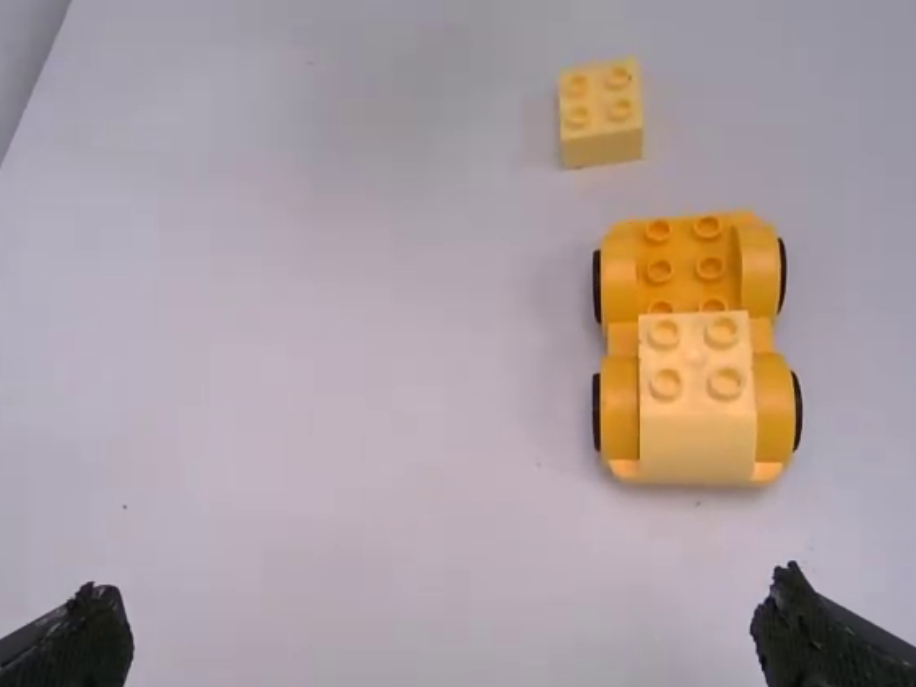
Distance from the claw tips to the deeper yellow studded block at pixel column 600, row 96 is estimated at 22.7 centimetres.
The off-center distance of the pale-yellow block at pixel column 697, row 392 from the gripper centerline is 7.6 centimetres right.
The gripper's remaining advance to be level with the pale-yellow block at pixel column 697, row 392 is 9.4 centimetres.
